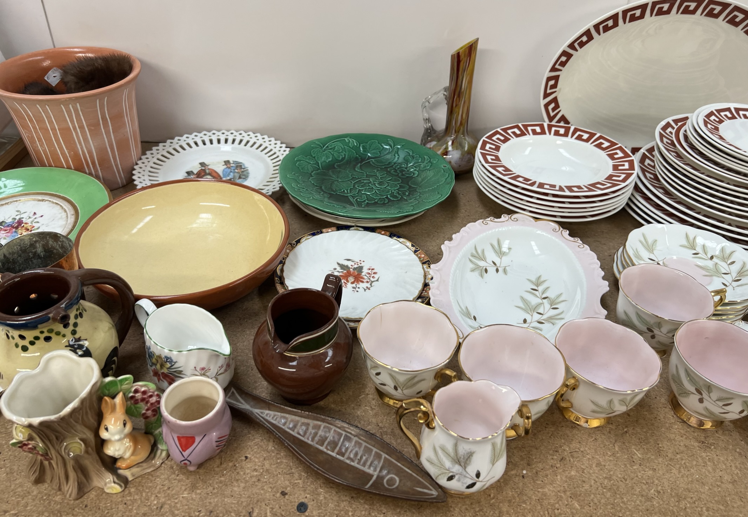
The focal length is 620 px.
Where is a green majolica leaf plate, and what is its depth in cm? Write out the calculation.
Position in the image: (366, 175)
Edge pixels: (280, 170), (453, 181)
Size in pixels = sqrt((453 - 280)^2 + (181 - 170)^2) = 173 px
Real size ≈ 23.4 cm
Distance = focal length * real size / size in pixels = 620 * 23.4 / 173 = 83.9 cm
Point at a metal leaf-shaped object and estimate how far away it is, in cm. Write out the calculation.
Position in the image: (339, 450)
Edge pixels: (226, 394), (446, 499)
Size in pixels = sqrt((446 - 226)^2 + (499 - 394)^2) = 244 px
Real size ≈ 21.5 cm
Distance = focal length * real size / size in pixels = 620 * 21.5 / 244 = 54.6 cm
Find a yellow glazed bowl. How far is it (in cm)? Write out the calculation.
Position in the image: (188, 241)
Edge pixels: (75, 244), (288, 238)
Size in pixels = sqrt((288 - 75)^2 + (244 - 238)^2) = 213 px
Real size ≈ 25.1 cm
Distance = focal length * real size / size in pixels = 620 * 25.1 / 213 = 73.1 cm
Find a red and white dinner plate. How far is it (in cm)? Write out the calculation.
Position in the image: (555, 170)
Edge pixels: (476, 160), (633, 182)
Size in pixels = sqrt((633 - 476)^2 + (182 - 160)^2) = 159 px
Real size ≈ 20.9 cm
Distance = focal length * real size / size in pixels = 620 * 20.9 / 159 = 81.5 cm
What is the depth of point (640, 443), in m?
0.58
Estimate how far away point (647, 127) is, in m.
0.90
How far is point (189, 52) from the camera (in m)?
0.86
